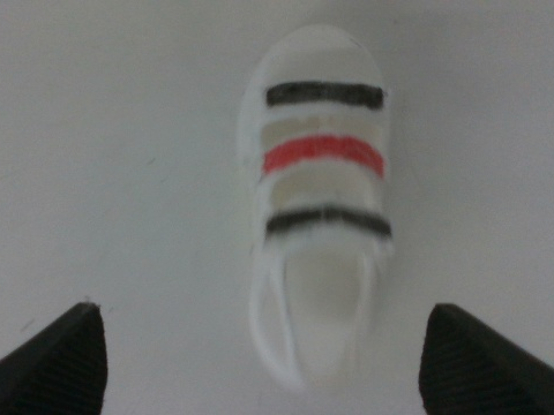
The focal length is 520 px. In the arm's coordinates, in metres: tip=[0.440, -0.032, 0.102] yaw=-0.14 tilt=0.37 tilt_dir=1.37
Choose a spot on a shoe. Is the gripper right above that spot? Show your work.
Shoe: at (319, 208)
Where the gripper would land: (244, 294)
Gap right in the image ≈ 0.022 m
Gap up in the image ≈ 0.034 m
Image right, in the arm's axes = (cos(yaw), sin(yaw)) = (cos(-0.14), sin(-0.14)) = (0.990, -0.140)
Image up, in the arm's axes = (-sin(yaw), cos(yaw)) = (0.140, 0.990)
Move = gap right × image right + gap up × image up = 0.022 × (0.990, -0.140) + 0.034 × (0.140, 0.990) = (0.027, 0.031) m
Goal = tip + move = (0.440, -0.032) + (0.027, 0.031) = (0.467, -0.001) m
Length of the move = √(0.027² + 0.031²) = 0.041 m
Lined up (within 0.02 m)? 0.041 ≥ 0.02, so no
